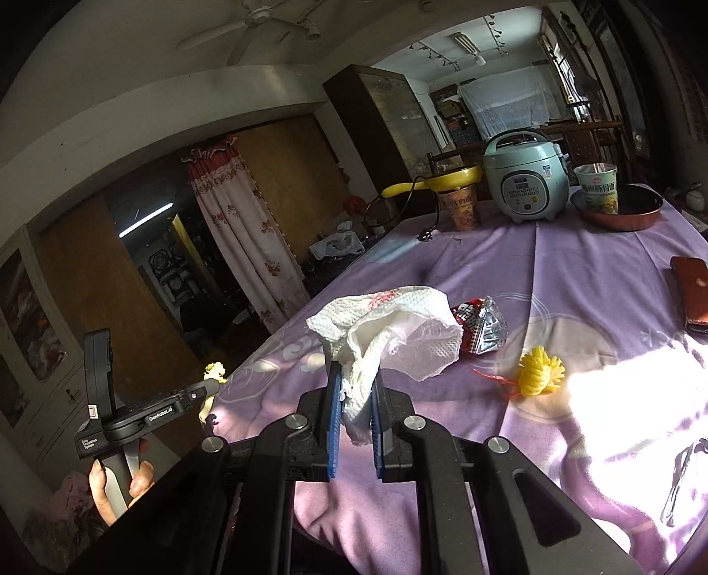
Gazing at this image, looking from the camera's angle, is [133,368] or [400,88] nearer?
[133,368]

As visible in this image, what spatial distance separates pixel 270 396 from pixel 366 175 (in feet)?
8.44

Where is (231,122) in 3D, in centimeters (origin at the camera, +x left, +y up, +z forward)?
(91.2, 130.8, 152.1)

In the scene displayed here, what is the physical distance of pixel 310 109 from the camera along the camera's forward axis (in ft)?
7.16

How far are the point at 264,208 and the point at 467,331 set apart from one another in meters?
2.00

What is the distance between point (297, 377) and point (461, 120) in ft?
18.22

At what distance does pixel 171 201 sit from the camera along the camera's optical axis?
8.387ft

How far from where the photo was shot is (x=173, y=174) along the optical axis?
2.03m

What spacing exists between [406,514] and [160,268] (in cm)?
537.3

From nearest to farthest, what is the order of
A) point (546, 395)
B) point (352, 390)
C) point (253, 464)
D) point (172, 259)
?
point (253, 464) < point (352, 390) < point (546, 395) < point (172, 259)

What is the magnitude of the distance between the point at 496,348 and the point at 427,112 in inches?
199.33

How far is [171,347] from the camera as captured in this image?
1.44 m

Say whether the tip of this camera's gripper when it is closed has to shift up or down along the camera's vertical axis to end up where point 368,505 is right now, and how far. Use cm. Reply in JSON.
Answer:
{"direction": "down", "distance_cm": 14.2}

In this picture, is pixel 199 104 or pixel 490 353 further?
pixel 199 104

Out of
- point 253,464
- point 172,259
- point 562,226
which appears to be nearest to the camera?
point 253,464

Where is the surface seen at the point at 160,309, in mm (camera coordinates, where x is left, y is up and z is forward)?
(1239, -54, 1401)

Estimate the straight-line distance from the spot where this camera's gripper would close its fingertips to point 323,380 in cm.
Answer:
28.7

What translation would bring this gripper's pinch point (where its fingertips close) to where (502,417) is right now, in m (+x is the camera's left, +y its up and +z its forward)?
(-0.139, -0.075, 0.087)

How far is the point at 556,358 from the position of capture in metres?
0.21

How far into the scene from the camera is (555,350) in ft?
0.79

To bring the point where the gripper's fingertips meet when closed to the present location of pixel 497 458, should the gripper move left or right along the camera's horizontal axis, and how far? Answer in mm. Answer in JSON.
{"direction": "right", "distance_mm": 39}

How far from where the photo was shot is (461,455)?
6.8 cm

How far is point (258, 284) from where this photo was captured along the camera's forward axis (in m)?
1.93

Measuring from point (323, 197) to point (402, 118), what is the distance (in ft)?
4.15

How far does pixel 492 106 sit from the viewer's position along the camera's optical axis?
3.41 meters

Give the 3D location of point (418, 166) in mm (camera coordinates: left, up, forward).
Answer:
(-648, 1388, 2504)

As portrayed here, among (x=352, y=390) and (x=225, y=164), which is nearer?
(x=352, y=390)
